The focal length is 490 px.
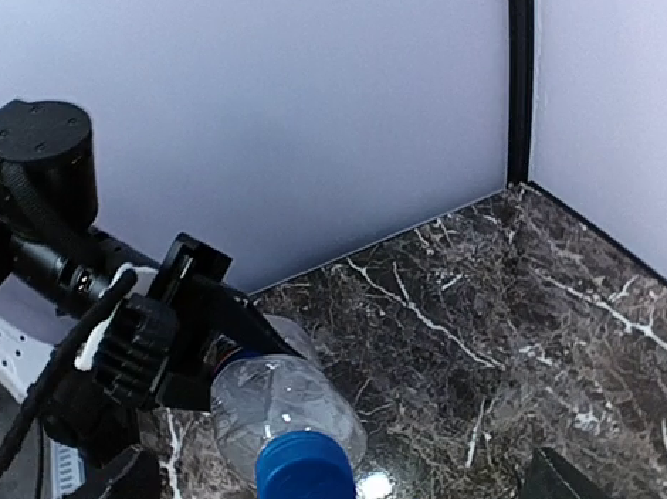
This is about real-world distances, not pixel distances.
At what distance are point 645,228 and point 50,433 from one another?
0.806 meters

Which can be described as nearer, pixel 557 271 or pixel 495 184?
pixel 557 271

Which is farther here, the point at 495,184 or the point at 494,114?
the point at 495,184

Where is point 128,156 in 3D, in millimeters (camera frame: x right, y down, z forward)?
(-254, -113, 558)

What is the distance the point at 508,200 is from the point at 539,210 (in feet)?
0.187

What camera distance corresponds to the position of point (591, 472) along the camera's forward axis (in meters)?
0.412

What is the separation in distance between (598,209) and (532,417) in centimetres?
39.0

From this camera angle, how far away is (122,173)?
566mm

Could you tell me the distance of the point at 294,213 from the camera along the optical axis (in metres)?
0.706

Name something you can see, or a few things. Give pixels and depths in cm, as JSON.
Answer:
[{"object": "cap", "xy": [305, 482], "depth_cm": 13.6}]

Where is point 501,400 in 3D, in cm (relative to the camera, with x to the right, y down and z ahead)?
(18.6, 16.9, 50.1)

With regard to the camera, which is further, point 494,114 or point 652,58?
point 494,114

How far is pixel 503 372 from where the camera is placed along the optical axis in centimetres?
53.0

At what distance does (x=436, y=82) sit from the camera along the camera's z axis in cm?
68.6

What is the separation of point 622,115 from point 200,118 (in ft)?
1.870

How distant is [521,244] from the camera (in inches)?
27.03

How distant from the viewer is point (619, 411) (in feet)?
1.491

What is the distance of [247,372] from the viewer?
206 millimetres
